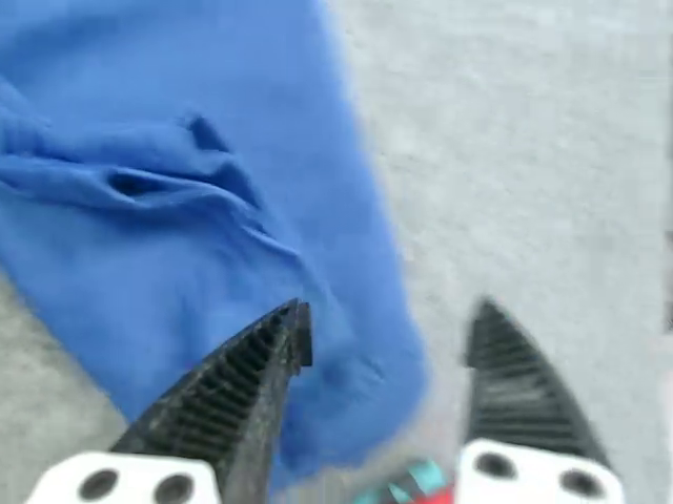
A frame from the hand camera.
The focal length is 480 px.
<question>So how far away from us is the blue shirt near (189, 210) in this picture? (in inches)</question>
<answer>The camera sees the blue shirt near (189, 210) at a depth of 6 in.</answer>
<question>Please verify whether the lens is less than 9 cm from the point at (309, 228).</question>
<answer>nope</answer>
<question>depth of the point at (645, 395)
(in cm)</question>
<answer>The point at (645, 395) has a depth from the camera of 37 cm.</answer>
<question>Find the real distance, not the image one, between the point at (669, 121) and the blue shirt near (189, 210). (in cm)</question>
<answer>A string stretched from the point at (669, 121) to the blue shirt near (189, 210) would measure 34 cm.</answer>
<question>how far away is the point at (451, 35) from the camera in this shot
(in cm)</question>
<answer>The distance from the camera to the point at (451, 35) is 22 cm.</answer>
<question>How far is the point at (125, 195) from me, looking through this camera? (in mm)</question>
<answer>The point at (125, 195) lies at roughly 142 mm from the camera.</answer>
